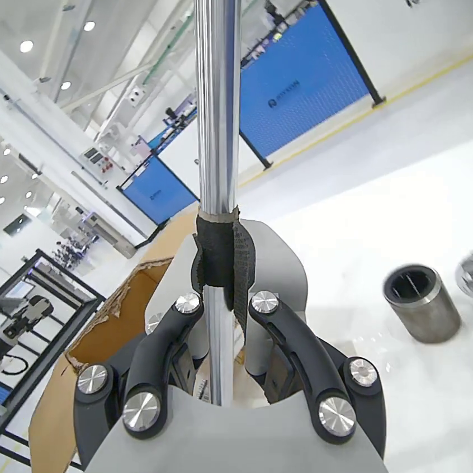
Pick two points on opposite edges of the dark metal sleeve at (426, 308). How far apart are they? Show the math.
True size ≈ 8.4 cm
Edge pixels: (400, 268), (447, 340)
Size in the image = √((447 - 400)² + (340 - 268)²) = 86 px
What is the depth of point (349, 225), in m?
0.487
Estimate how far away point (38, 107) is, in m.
3.743
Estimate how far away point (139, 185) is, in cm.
465.4
